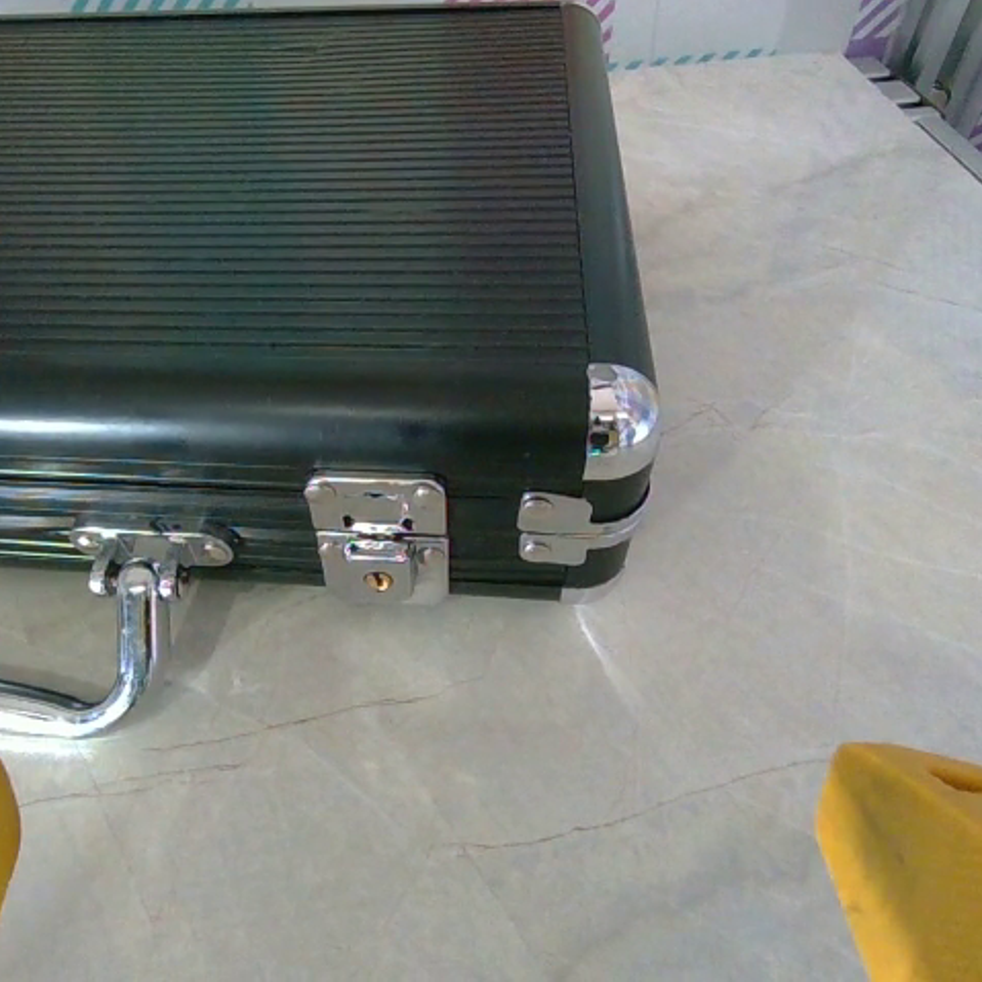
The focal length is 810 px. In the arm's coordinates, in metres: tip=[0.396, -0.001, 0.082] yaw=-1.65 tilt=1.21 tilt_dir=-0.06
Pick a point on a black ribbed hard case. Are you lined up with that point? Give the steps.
Black ribbed hard case: pixel (167, 224)
Spot straight below the gripper: (431, 953)
Error right in the picture ~ -0.058 m
Error up in the picture ~ 0.137 m
Picture right, in the arm's axes = (cos(yaw), sin(yaw)) = (cos(-1.65), sin(-1.65)) = (-0.079, -0.997)
Picture up, in the arm's axes = (-sin(yaw), cos(yaw)) = (0.997, -0.079)
Move = error right * picture right + error up * picture up = -0.058 * (-0.079, -0.997) + 0.137 * (0.997, -0.079) = (0.141, 0.047) m
Goal = tip + move = (0.396, -0.001) + (0.141, 0.047) = (0.537, 0.046) m
Distance to move = sqrt(0.141**2 + 0.047**2) = 0.149 m
Lined up (within 0.02 m)? 0.149 >= 0.02, so no
